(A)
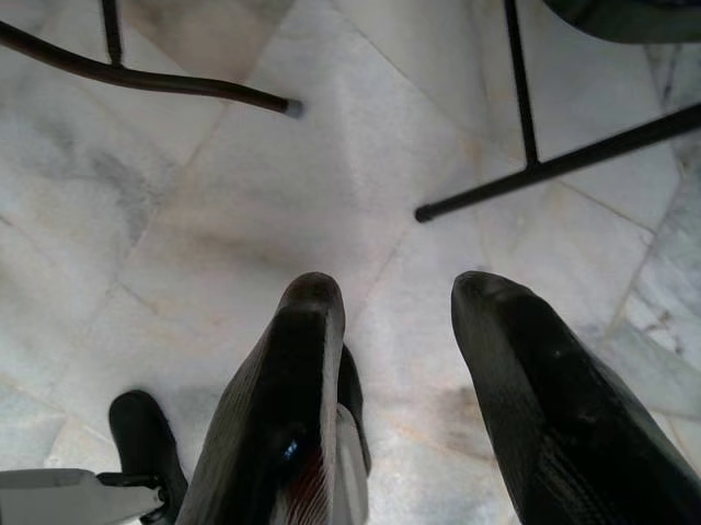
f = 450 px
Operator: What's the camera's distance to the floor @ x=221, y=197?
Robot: around 64.5 centimetres
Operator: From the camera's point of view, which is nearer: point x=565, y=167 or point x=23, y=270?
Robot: point x=565, y=167
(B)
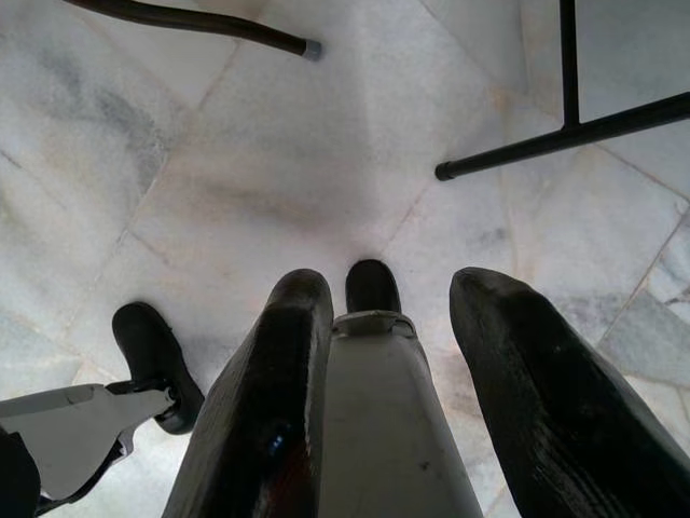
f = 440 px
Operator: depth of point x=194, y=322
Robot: around 61.9 centimetres
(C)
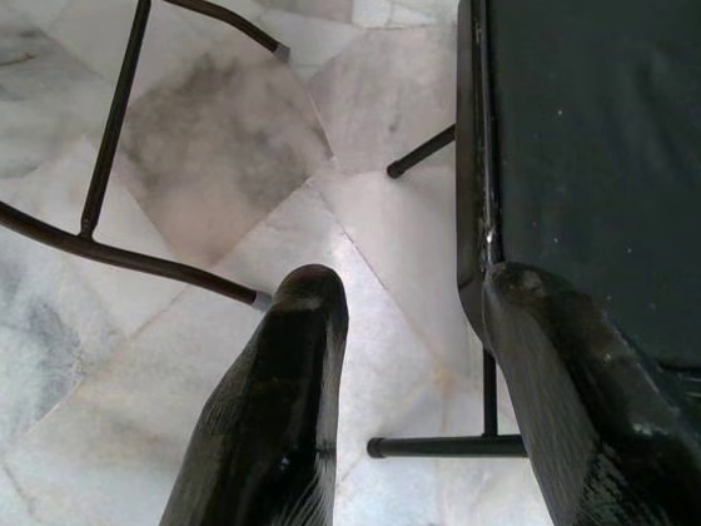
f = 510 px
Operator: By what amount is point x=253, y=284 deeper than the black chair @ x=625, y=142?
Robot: around 39.4 centimetres
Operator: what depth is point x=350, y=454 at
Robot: around 64.1 centimetres
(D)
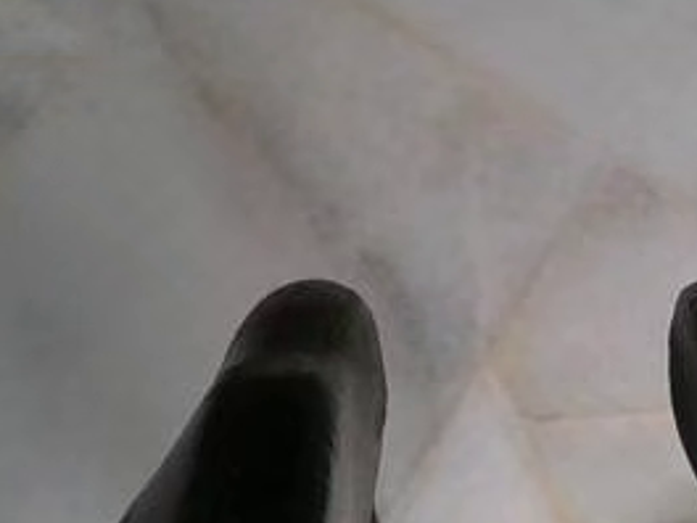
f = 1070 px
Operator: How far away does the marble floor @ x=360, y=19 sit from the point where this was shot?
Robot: around 66.4 centimetres
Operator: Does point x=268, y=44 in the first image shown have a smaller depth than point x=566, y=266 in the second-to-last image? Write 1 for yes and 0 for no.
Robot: 0
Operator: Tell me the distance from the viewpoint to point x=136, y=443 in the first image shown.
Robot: around 57.0 centimetres
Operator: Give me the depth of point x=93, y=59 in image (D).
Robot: around 66.8 centimetres
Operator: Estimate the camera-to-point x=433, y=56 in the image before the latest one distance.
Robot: around 90.1 centimetres
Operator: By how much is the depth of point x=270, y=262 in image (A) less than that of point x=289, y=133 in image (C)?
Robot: 18.7 centimetres
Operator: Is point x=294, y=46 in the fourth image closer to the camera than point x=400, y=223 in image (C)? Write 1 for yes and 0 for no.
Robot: 1
